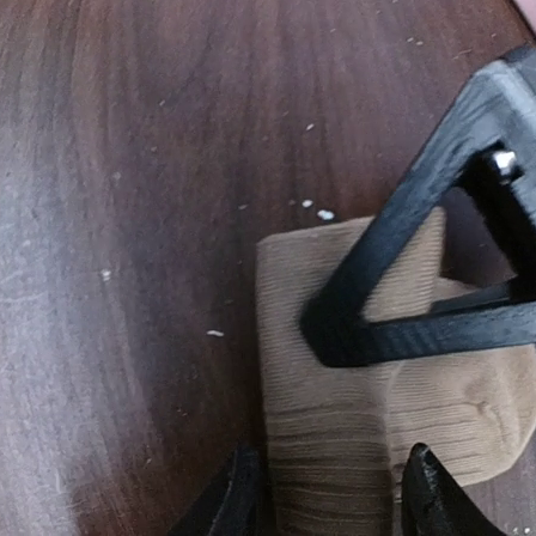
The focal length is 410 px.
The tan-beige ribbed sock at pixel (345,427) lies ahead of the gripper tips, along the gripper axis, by 0.8 centimeters.
